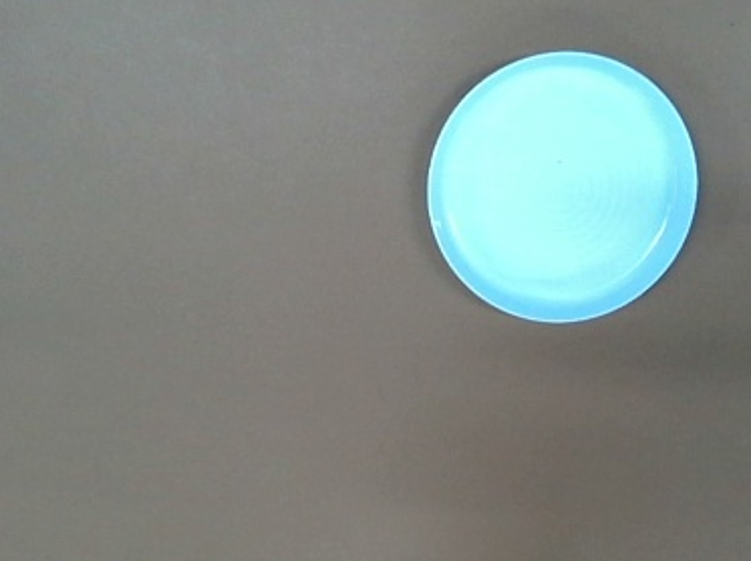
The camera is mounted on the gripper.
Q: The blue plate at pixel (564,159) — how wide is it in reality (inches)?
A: about 7.2 inches
